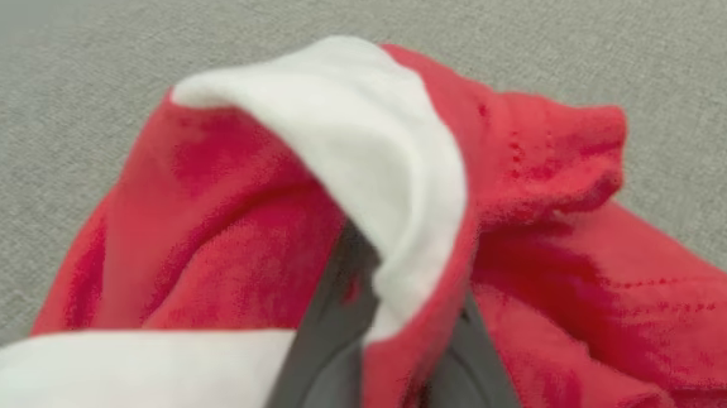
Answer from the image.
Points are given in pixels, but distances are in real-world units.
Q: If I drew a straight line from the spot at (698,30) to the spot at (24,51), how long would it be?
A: Just about 310 mm.
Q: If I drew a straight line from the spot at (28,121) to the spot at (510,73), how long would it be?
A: Just about 189 mm.
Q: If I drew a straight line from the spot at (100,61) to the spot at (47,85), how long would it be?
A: Just about 24 mm.
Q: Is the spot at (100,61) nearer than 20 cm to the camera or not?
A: No.
